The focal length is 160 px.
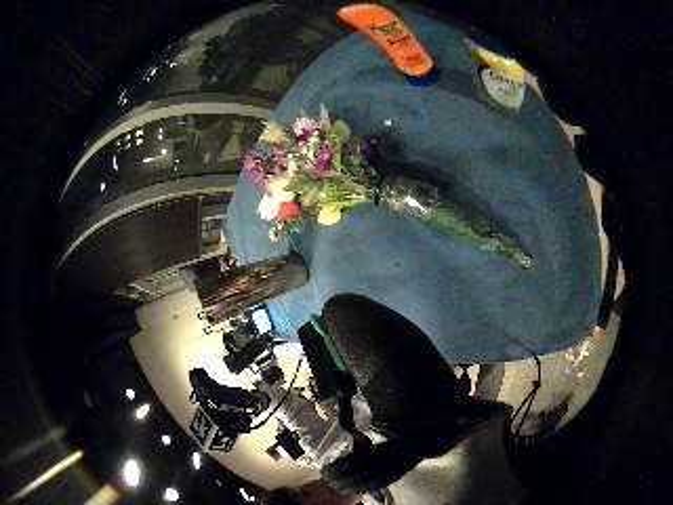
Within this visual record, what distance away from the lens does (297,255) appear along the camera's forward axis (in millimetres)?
374

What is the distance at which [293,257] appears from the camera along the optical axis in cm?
36.5
